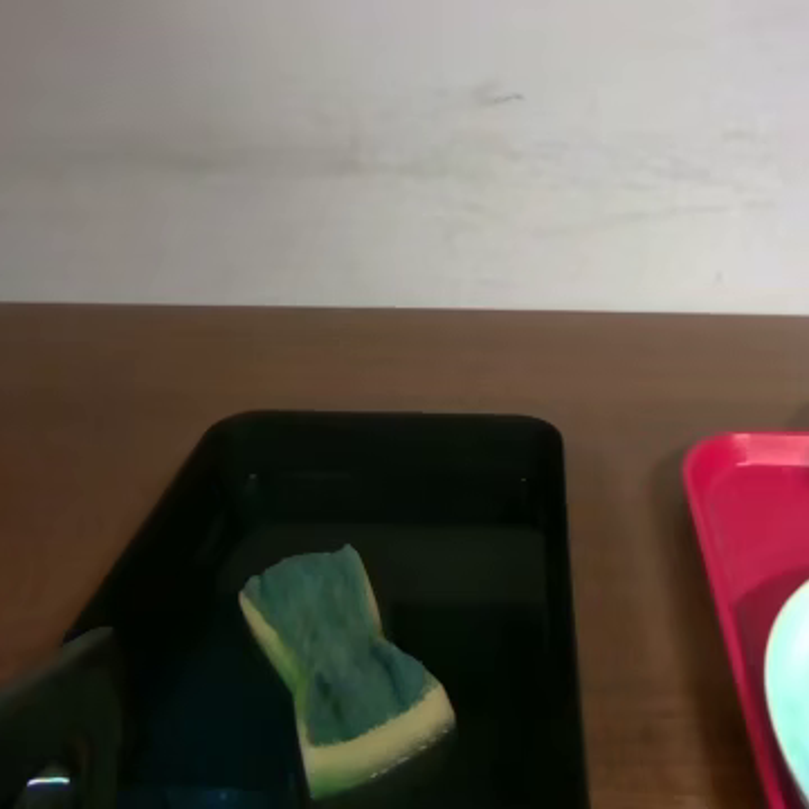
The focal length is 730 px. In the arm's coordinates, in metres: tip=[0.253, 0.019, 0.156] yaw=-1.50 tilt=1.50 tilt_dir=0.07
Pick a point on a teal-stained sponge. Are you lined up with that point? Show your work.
Teal-stained sponge: at (371, 704)
Spot straight below the gripper: below the image
Error right in the image ≈ -0.043 m
Error up in the image ≈ 0.101 m
Image right, in the arm's axes = (cos(yaw), sin(yaw)) = (cos(-1.50), sin(-1.50)) = (0.071, -0.997)
Image up, in the arm's axes = (-sin(yaw), cos(yaw)) = (0.997, 0.071)
Move = error right × image right + error up × image up = -0.043 × (0.071, -0.997) + 0.101 × (0.997, 0.071) = (0.098, 0.050) m
Target = tip + move = (0.253, 0.019) + (0.098, 0.050) = (0.351, 0.069) m
Distance to move = √(0.098² + 0.050²) = 0.110 m
Lined up (within 0.02 m)? 0.110 ≥ 0.02, so no
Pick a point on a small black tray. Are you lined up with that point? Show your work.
Small black tray: at (432, 491)
Spot straight below the gripper: below the image
Error right in the image ≈ -0.035 m
Error up in the image ≈ 0.257 m
Image right, in the arm's axes = (cos(yaw), sin(yaw)) = (cos(-1.50), sin(-1.50)) = (0.071, -0.997)
Image up, in the arm's axes = (-sin(yaw), cos(yaw)) = (0.997, 0.071)
Move = error right × image right + error up × image up = -0.035 × (0.071, -0.997) + 0.257 × (0.997, 0.071) = (0.254, 0.053) m
Target = tip + move = (0.253, 0.019) + (0.254, 0.053) = (0.507, 0.072) m
Distance to move = √(0.254² + 0.053²) = 0.259 m
Lined up (within 0.02 m)? 0.259 ≥ 0.02, so no
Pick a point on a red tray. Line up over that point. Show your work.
Red tray: at (796, 506)
Spot straight below the gripper: below the image
Error right in the image ≈ 0.160 m
Error up in the image ≈ 0.245 m
Image right, in the arm's axes = (cos(yaw), sin(yaw)) = (cos(-1.50), sin(-1.50)) = (0.071, -0.997)
Image up, in the arm's axes = (-sin(yaw), cos(yaw)) = (0.997, 0.071)
Move = error right × image right + error up × image up = 0.160 × (0.071, -0.997) + 0.245 × (0.997, 0.071) = (0.256, -0.142) m
Target = tip + move = (0.253, 0.019) + (0.256, -0.142) = (0.509, -0.123) m
Distance to move = √(0.256² + (-0.142)²) = 0.293 m
Lined up to begin with (within 0.02 m)? 0.293 ≥ 0.02, so no
